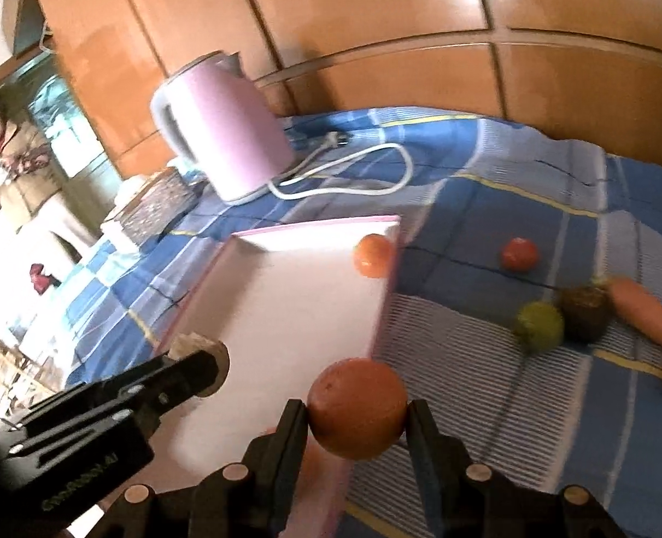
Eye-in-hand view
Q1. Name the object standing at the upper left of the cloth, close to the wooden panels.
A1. A pink electric kettle

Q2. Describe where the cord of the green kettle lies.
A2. The kettle is pink, not green, and its white cord lies on the checked cloth beside it.

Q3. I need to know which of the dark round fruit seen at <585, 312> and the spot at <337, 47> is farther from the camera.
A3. The spot at <337, 47>.

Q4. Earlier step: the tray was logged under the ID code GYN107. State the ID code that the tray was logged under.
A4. The tray was logged under the ID code GYN107.

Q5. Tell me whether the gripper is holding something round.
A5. Yes, it is.

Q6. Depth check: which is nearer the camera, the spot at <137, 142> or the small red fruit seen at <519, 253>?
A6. The small red fruit seen at <519, 253>.

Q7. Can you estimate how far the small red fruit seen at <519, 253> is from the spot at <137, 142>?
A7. 1294 mm.

